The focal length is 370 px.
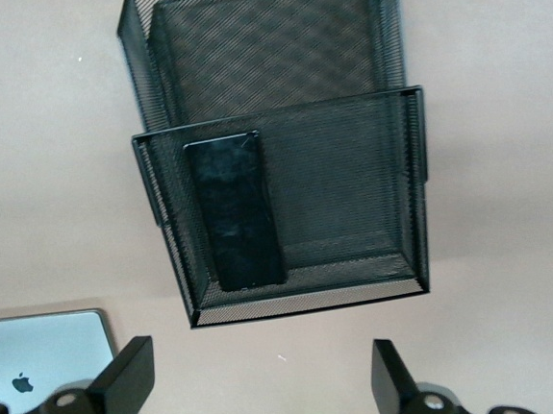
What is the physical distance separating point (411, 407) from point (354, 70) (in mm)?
411

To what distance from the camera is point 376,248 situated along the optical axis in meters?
0.47

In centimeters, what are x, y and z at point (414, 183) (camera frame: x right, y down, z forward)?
(13.2, -2.2, 35.3)

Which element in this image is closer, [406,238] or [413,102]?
[413,102]

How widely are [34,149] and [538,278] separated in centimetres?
71.5

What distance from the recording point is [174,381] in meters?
0.59

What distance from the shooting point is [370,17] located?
0.43m

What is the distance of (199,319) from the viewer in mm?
387

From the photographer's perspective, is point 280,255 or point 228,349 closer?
point 280,255

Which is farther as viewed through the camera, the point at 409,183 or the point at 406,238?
the point at 406,238

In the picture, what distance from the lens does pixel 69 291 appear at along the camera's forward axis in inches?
21.53

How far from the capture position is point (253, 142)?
0.34 metres

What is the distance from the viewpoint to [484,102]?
1.484 feet

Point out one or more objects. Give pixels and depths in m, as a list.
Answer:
- long black phone (234, 210): 0.356 m

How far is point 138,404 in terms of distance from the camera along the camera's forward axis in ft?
0.44

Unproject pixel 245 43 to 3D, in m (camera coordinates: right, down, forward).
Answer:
(-0.036, -0.191, 0.438)

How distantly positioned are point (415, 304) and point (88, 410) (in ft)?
1.69

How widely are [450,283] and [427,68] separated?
11.83 inches
